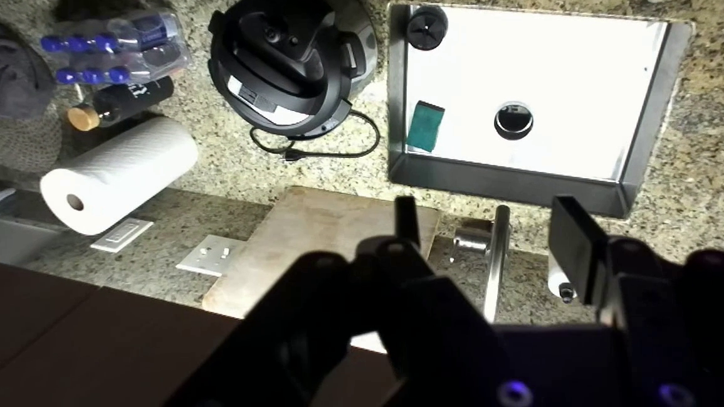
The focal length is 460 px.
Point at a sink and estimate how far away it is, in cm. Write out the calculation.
Position in the image: (651, 112)
Endpoints: (388, 100), (662, 120)
Span in pixels = sqrt((662 - 388)**2 + (120 - 100)**2) = 275 px
Actual span ~ 55.6 cm
Distance from the camera = focal length * actual span / span in pixels = 460 * 55.6 / 275 = 93.0 cm
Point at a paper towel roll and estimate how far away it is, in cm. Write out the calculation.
Position in the image: (123, 171)
Endpoints: (102, 143), (141, 205)
Span in pixels = sqrt((141 - 102)**2 + (205 - 143)**2) = 73 px
Actual span ~ 15.2 cm
Distance from the camera = focal length * actual span / span in pixels = 460 * 15.2 / 73 = 95.8 cm
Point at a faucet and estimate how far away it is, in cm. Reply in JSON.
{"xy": [498, 256], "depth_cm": 72.3}
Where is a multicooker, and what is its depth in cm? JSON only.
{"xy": [289, 62], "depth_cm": 68.9}
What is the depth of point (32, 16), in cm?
92.2
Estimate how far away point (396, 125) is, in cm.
107.7
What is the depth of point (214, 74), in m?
0.754
